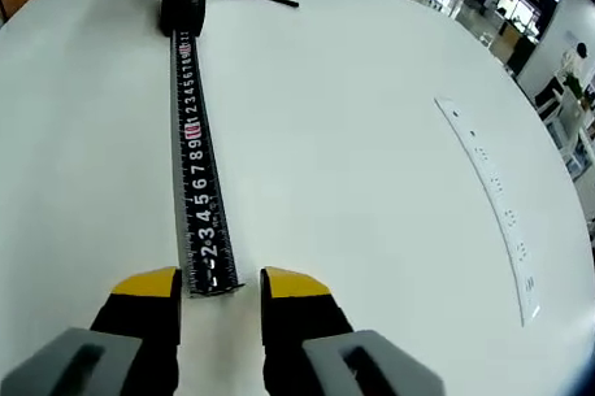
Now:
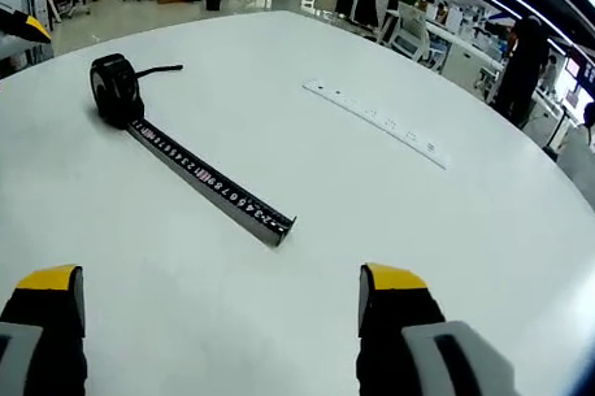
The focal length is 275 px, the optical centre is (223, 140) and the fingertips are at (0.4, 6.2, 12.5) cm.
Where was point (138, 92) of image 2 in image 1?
out of view
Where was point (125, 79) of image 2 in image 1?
out of view
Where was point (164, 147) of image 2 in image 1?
[185, 72]
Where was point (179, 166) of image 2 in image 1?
[179, 102]
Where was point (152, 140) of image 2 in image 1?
[181, 59]
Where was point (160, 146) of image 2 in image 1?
[183, 69]
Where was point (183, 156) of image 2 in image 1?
[194, 94]
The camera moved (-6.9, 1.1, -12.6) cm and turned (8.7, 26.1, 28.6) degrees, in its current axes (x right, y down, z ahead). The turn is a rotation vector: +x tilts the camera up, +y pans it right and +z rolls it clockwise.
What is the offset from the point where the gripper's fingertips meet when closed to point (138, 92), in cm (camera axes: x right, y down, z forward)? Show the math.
Match in image 1: out of view, so can't triangulate
Depth ≈ 33.6 cm
Right of the camera ≈ -10.9 cm
Down from the camera ≈ -6.1 cm
Offset = (right, down, depth) − fingertips = (-10.9, -6.1, 33.6) − (0.4, 6.2, 12.5) = (-11.3, -12.3, 21.1) cm
Between the fingers? no
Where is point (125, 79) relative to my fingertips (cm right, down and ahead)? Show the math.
Match in image 1: out of view, so can't triangulate
Depth ≈ 31.4 cm
Right of the camera ≈ -12.0 cm
Down from the camera ≈ -7.4 cm
Offset = (right, down, depth) − fingertips = (-12.0, -7.4, 31.4) − (0.4, 6.2, 12.5) = (-12.4, -13.6, 18.9) cm
Between the fingers? no
